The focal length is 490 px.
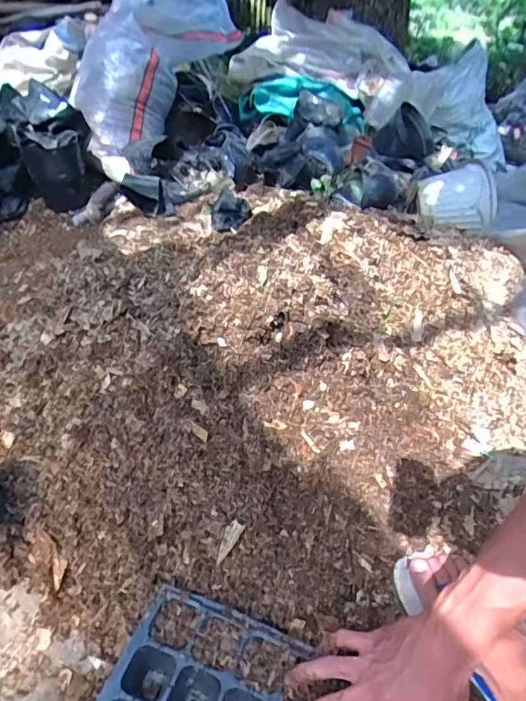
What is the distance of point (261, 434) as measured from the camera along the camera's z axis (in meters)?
0.651

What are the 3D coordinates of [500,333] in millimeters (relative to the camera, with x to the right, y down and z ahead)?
(447, -31, 925)

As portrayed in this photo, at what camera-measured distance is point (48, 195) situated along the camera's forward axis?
1.444m

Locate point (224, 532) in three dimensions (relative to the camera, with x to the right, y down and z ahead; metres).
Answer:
(-0.047, 0.222, 0.599)

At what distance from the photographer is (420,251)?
92.8 cm

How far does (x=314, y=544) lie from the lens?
1.986ft

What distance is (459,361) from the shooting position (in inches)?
32.84

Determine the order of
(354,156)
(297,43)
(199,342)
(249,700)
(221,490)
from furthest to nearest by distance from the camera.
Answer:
(297,43) > (354,156) > (199,342) > (221,490) > (249,700)

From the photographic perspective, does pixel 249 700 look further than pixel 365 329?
No

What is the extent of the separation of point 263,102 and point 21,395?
4.994ft

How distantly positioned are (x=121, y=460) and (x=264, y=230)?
64.5 cm

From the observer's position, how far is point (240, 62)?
209.8 centimetres

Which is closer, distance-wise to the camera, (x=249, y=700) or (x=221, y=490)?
(x=249, y=700)

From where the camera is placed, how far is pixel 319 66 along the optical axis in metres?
1.973

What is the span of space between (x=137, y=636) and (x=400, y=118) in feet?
5.022

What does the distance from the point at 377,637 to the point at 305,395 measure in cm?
31.0

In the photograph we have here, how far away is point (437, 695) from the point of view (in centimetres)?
41.3

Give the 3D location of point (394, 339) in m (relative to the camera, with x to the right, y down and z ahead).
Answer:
(0.223, -0.018, 0.831)

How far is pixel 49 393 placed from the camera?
2.438 ft

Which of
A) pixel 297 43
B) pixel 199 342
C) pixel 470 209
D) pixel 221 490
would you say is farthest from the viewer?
pixel 297 43

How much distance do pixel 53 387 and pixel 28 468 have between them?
120mm

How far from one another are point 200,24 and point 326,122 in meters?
0.531

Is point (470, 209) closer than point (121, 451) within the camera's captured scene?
No
